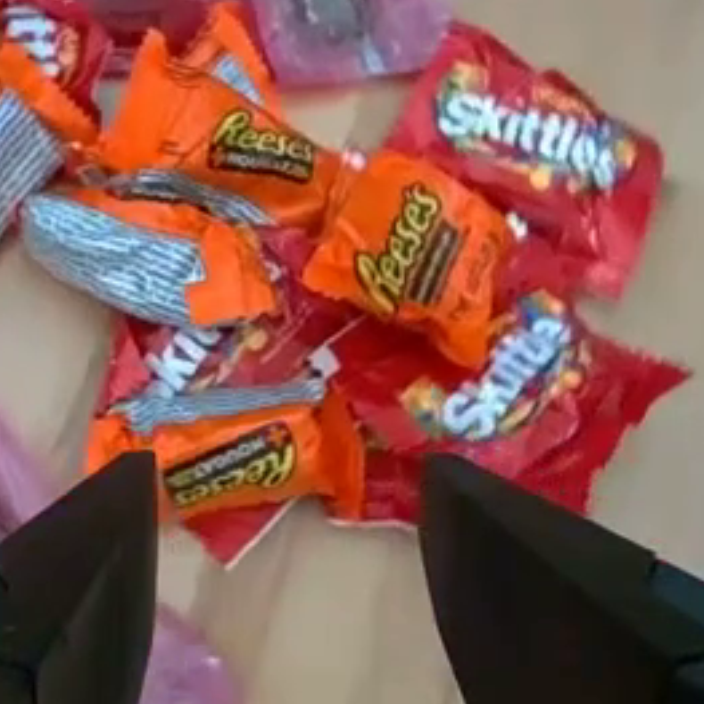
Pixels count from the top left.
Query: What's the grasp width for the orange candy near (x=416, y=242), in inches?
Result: About 1.9 in, judging by the image.
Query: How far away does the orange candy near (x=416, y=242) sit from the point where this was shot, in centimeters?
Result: Close to 24.2 cm.
